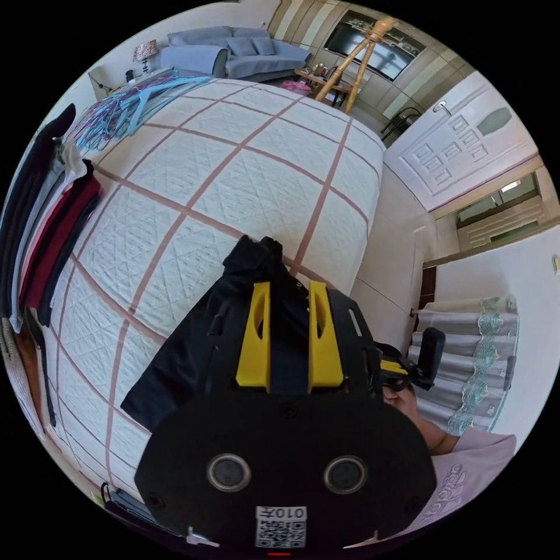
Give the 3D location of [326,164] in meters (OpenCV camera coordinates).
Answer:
(0.087, -0.237, 0.262)

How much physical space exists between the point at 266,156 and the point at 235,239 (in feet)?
0.563

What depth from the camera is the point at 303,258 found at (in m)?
0.222

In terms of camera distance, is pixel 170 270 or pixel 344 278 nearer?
pixel 170 270

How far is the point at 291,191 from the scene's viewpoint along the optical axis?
234 mm

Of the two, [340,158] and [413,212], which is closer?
[340,158]

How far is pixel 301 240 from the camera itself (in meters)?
0.226

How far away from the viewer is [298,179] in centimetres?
24.0

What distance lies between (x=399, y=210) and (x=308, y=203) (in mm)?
1616

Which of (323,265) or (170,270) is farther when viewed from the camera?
(323,265)

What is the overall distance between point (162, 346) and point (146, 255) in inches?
4.67

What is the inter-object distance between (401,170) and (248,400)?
87.45 inches

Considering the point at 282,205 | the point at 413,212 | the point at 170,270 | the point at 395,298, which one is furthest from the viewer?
the point at 413,212

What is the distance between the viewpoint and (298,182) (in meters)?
0.239

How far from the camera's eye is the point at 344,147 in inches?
11.24

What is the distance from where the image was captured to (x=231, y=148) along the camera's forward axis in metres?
0.220

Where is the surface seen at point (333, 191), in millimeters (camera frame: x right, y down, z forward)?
(93, -170, 256)

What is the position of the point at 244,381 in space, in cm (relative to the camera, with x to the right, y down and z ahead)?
(-1.6, 4.0, 6.2)

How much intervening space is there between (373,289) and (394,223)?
28.36 inches

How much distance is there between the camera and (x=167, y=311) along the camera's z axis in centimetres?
16.9

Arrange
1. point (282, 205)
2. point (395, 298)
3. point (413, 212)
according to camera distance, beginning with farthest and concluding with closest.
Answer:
1. point (413, 212)
2. point (395, 298)
3. point (282, 205)

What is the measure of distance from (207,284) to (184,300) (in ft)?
0.113

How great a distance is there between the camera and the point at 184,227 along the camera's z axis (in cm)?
18.7
